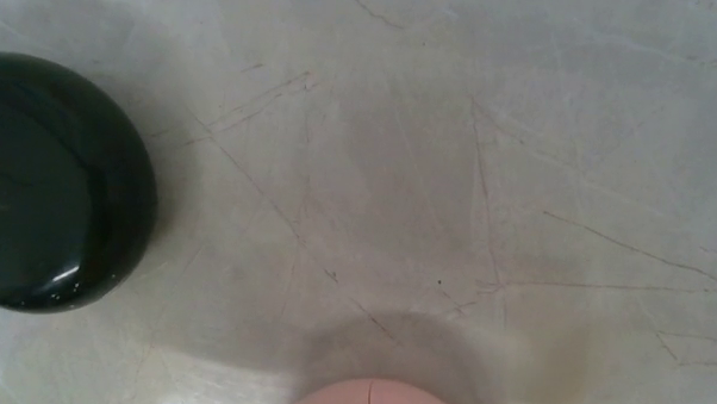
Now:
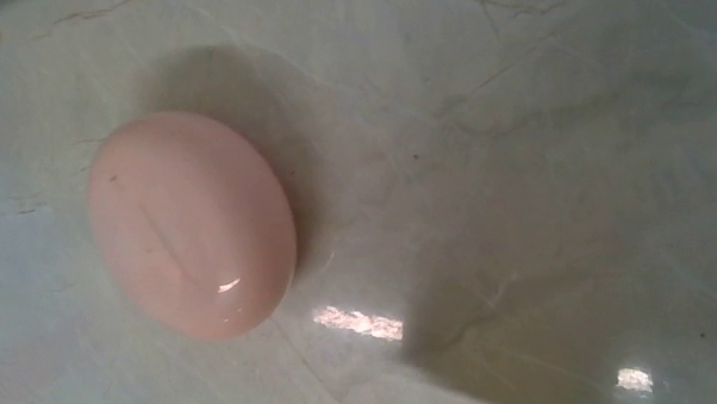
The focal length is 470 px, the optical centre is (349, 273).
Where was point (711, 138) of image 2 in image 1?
out of view
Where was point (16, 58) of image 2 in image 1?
out of view
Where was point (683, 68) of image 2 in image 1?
out of view
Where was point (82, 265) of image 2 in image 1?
out of view
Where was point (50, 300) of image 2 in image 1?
out of view
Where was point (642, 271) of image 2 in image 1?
out of view
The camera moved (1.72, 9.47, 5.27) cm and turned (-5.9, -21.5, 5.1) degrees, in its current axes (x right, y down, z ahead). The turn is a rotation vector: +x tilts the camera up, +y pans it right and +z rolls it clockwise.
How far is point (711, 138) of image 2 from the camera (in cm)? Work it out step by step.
Match in image 1: out of view, so can't triangulate
Depth by eye ≈ 6.5 cm
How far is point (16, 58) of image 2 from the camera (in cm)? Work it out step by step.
Match in image 1: out of view, so can't triangulate
Depth by eye ≈ 12.0 cm
